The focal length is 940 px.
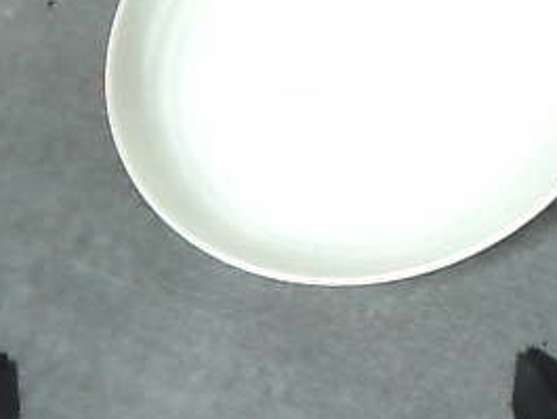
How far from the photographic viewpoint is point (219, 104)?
377mm

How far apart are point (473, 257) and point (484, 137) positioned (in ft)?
0.142

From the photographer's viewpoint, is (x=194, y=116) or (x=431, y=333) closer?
(x=431, y=333)

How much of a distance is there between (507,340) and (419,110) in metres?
0.090

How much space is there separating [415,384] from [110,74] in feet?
0.555

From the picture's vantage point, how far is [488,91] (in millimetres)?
347

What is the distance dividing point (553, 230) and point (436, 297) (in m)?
0.047

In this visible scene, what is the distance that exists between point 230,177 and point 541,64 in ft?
0.401

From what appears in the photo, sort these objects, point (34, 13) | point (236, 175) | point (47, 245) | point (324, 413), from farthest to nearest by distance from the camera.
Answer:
1. point (34, 13)
2. point (47, 245)
3. point (236, 175)
4. point (324, 413)

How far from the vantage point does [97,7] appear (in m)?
0.425

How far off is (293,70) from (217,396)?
0.424 feet

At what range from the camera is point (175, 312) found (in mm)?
361

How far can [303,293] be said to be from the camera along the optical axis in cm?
35.0

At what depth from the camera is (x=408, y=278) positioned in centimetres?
34.1

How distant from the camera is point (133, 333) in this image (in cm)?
36.2

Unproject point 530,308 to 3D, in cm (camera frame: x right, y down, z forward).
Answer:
(8.5, 3.3, 32.4)

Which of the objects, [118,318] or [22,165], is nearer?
[118,318]

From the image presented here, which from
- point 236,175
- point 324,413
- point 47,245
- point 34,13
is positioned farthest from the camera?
point 34,13

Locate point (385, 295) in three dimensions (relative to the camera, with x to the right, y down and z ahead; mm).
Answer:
(38, 31, 340)

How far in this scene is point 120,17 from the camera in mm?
387

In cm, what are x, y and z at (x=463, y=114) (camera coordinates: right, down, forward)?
(6.8, -3.5, 34.8)

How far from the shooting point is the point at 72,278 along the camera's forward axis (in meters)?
0.378
